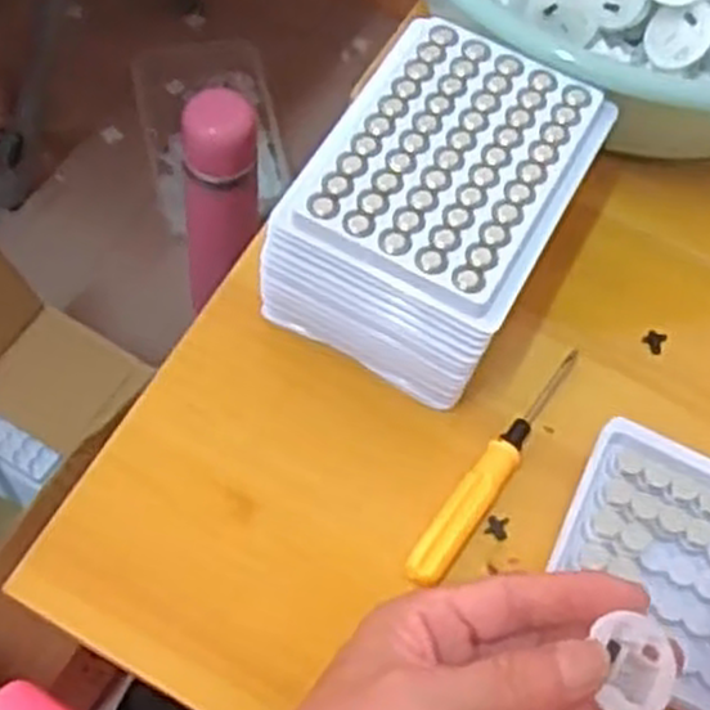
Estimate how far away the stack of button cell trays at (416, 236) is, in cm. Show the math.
Edge pixels: (510, 50), (339, 353)
Actual size across the view ≈ 15.3 cm
Size in the image = √((510 − 339)² + (353 − 50)²) = 348 px
Focal length ≈ 1000 px
Depth = focal length × actual size / size in the image = 1000 × 15.3 / 348 = 44.0 cm
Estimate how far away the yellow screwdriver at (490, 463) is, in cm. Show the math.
Edge pixels: (573, 351), (414, 584)
Actual size across the view ≈ 12.1 cm
Size in the image = √((573 − 414)² + (584 − 351)²) = 282 px
Depth = focal length × actual size / size in the image = 1000 × 12.1 / 282 = 42.9 cm
